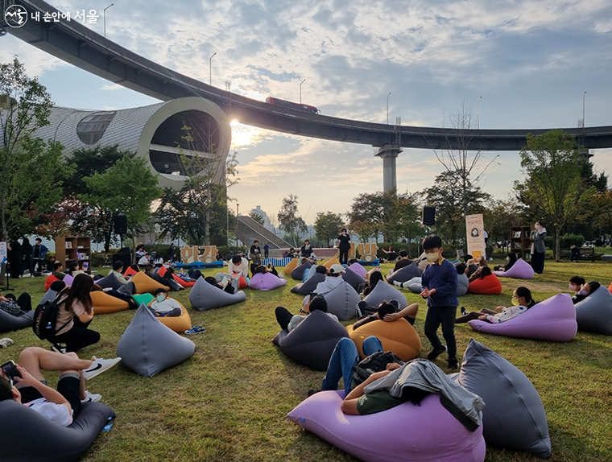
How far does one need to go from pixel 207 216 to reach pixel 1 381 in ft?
78.5

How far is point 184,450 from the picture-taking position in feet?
10.1

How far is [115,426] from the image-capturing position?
3463 millimetres

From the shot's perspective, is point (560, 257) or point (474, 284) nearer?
point (474, 284)

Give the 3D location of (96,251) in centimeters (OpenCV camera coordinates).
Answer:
(-1211, 119, 2256)

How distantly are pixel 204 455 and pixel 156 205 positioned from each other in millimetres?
31521

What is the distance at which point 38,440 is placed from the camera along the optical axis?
265cm

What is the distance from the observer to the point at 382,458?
2744 millimetres

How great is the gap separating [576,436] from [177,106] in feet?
120

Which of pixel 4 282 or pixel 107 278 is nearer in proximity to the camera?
pixel 107 278

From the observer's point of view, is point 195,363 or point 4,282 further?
point 4,282

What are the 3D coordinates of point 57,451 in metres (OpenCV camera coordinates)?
(-1.75, 1.56, 2.76)

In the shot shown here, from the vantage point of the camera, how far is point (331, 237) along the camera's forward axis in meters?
41.9

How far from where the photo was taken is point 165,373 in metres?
4.80

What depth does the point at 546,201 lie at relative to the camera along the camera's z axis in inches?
910

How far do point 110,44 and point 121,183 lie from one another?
1430cm

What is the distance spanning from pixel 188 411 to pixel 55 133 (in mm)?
43850

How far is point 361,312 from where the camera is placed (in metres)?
6.12

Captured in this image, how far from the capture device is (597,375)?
4.49 meters

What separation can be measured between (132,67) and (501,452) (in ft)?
118

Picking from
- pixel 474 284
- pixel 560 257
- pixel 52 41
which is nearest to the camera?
pixel 474 284

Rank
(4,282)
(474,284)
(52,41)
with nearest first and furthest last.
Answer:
(474,284)
(4,282)
(52,41)

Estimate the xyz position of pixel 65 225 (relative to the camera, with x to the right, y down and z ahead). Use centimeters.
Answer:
(-1368, -30, 2223)
